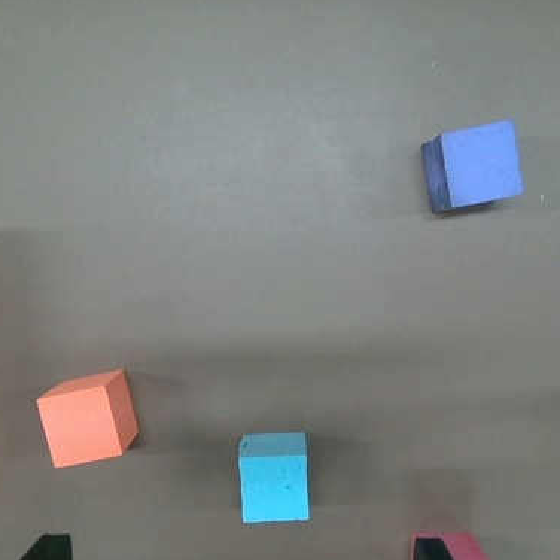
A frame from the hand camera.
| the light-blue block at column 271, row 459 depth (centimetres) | 48.4 |
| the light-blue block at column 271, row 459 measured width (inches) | 2.2 |
